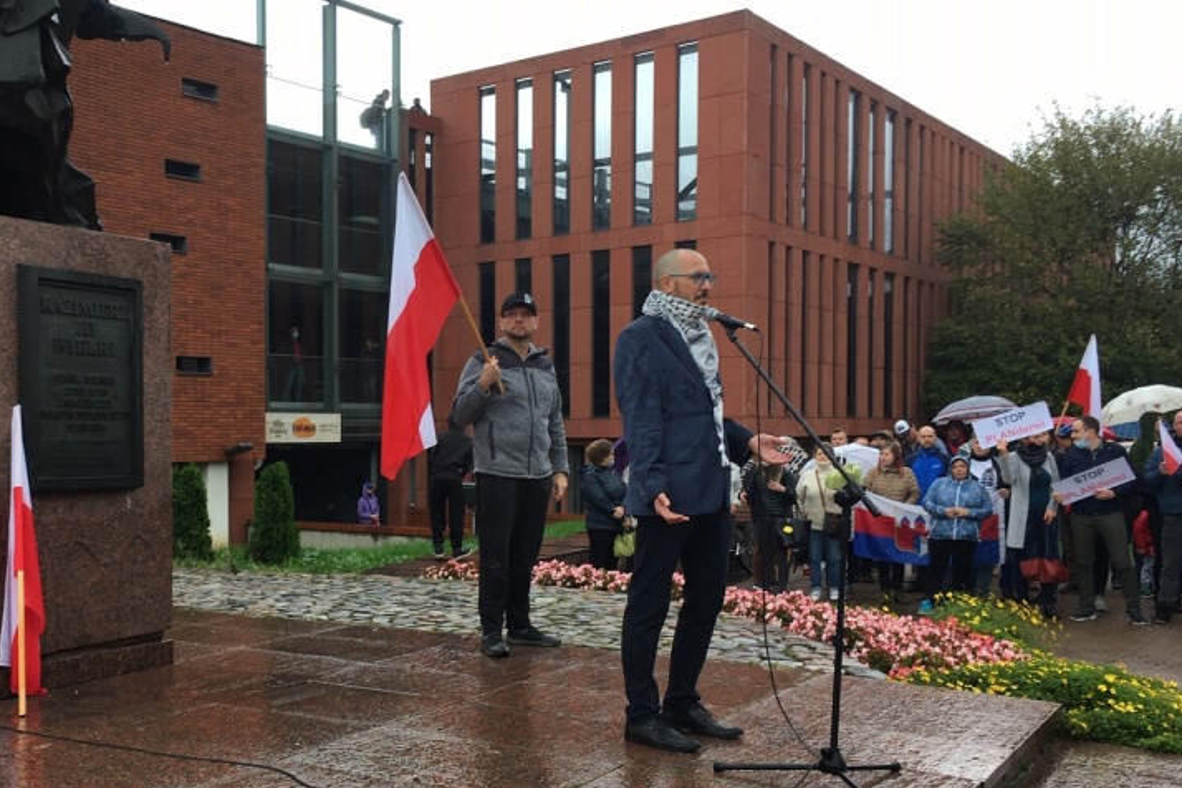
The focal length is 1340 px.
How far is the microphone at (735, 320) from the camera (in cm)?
497.3
